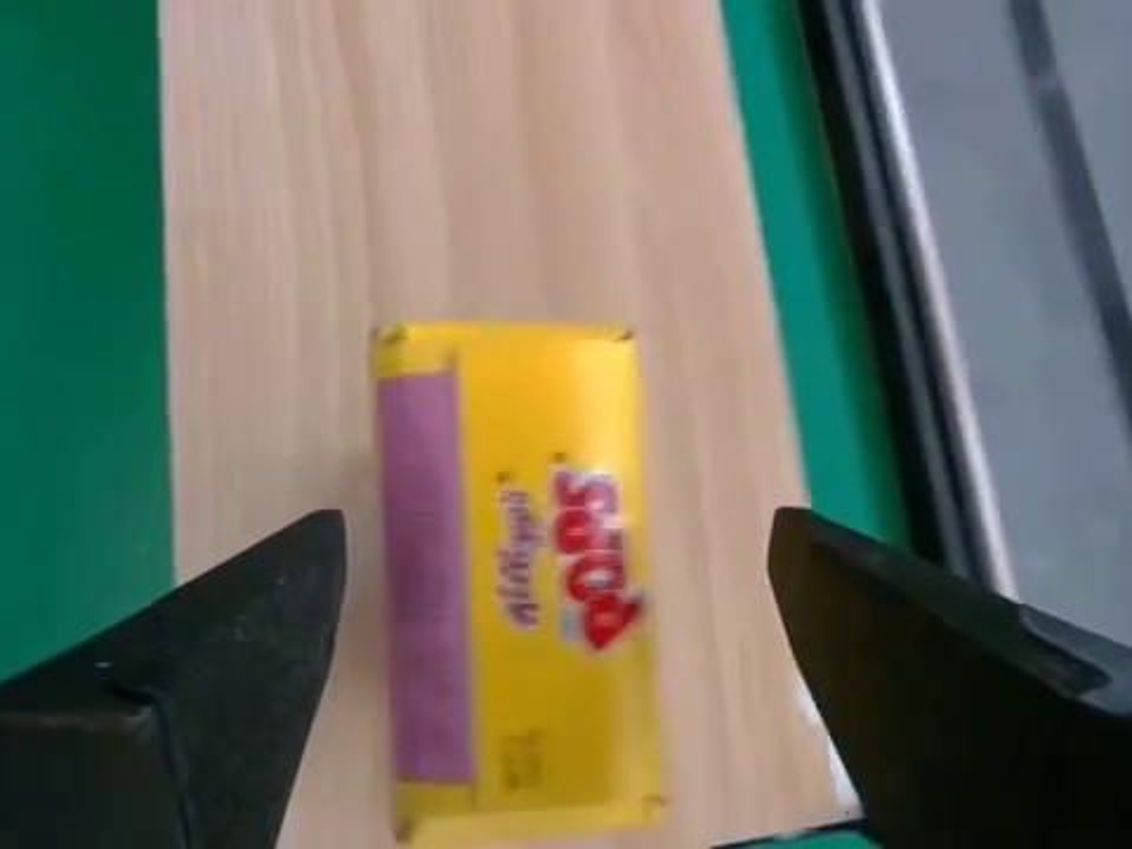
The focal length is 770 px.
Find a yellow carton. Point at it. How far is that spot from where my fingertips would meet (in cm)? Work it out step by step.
Where the fingertips would meet: pixel (579, 551), depth ≈ 10.9 cm
Yellow carton: pixel (522, 682), depth ≈ 10.1 cm
Ahead = object depth - fingertip depth = 10.1 - 10.9 = -0.8 cm
Right of the fingertips ≈ -0.8 cm
Down from the fingertips ≈ 1.6 cm
Distance = √(ahead² + right² + down²) = √((-0.8)² + (-0.8)² + 1.6²) = 2.0 cm
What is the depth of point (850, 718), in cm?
8.7
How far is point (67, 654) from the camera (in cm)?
6.6
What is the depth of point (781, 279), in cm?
31.2
